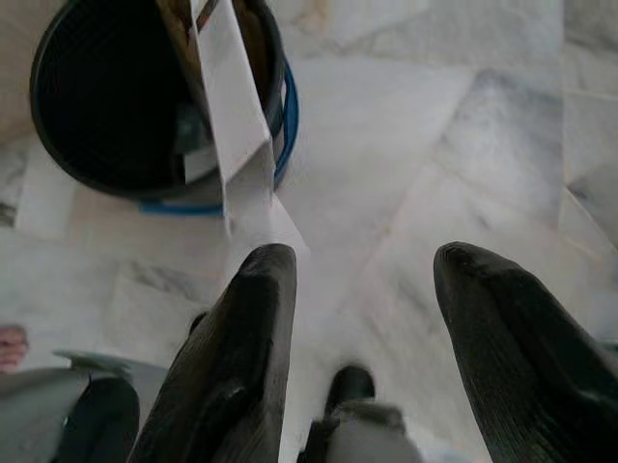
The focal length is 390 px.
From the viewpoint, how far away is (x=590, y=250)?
60.6 centimetres

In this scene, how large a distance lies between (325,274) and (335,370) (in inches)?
6.18

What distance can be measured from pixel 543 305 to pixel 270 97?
38.3 cm

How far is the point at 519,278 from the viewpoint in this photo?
71mm

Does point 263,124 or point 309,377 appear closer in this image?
point 263,124

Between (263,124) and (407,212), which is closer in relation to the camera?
(263,124)

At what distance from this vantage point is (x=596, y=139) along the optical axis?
0.634 metres

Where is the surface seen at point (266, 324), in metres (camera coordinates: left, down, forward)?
(0.006, 0.017, 0.063)

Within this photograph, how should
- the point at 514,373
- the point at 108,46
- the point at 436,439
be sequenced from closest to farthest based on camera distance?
the point at 514,373 < the point at 108,46 < the point at 436,439

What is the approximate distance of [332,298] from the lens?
0.633m

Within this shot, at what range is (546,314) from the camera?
0.062m

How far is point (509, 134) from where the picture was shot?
0.653 meters

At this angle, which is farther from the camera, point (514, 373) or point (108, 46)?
point (108, 46)

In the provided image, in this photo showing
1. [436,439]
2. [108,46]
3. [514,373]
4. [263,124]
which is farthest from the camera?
[436,439]

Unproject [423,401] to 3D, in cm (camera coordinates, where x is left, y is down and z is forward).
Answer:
(-19.3, 28.6, 59.8)

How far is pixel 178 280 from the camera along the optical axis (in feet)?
2.180

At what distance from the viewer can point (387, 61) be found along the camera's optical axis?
0.689 meters

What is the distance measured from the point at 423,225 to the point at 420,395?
0.274 metres

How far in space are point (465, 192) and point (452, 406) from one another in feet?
1.138

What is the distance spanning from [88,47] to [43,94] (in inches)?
3.49

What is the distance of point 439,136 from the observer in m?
0.660

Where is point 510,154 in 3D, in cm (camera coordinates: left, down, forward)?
(-35.7, -11.4, 64.8)

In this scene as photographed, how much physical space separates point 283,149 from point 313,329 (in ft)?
0.977
